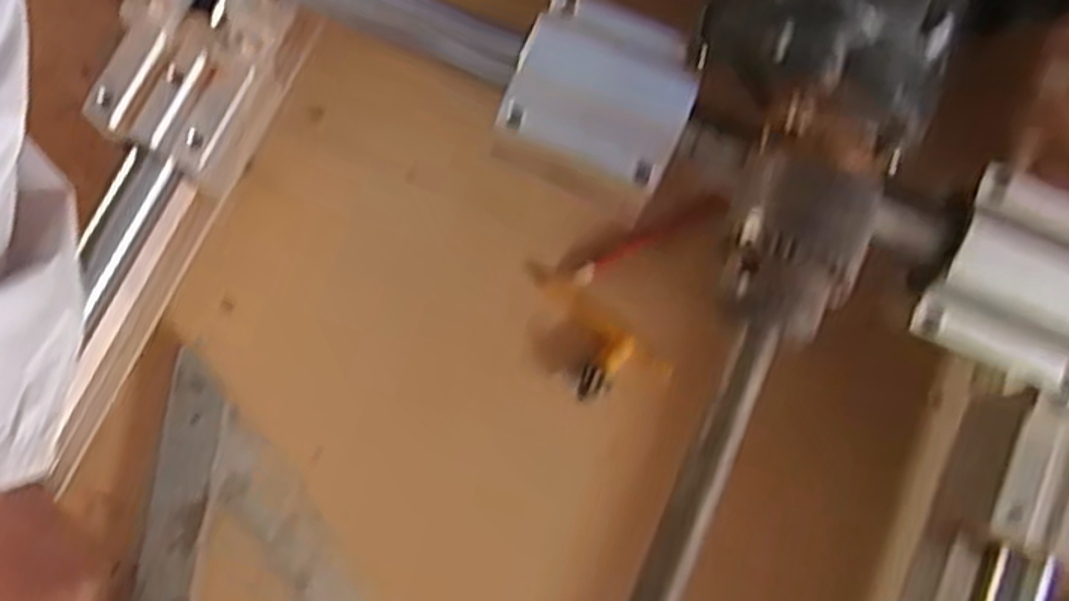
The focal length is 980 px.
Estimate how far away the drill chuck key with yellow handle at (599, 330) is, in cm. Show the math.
Edges: (525, 264), (668, 372)
Real span ≈ 9.8 cm
Apparent span = √((668 − 525)² + (372 − 264)²) = 179 px
Distance from the camera = focal length × real span ÷ apparent span = 980 × 9.8 ÷ 179 = 53.7 cm
